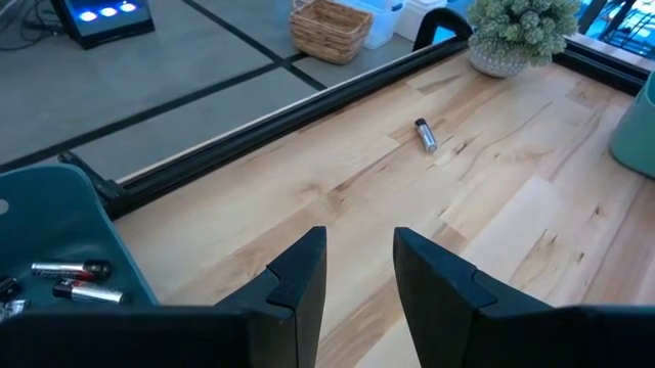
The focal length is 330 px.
Q1. If the camera pans right, will the teal bin at 55,224 drift toward the middle of the frame?
(A) yes
(B) no
A1. B

Q2. Does the left side of the frame lie nearer to the teal bin at 55,224 than the right side does?
(A) yes
(B) no
A2. A

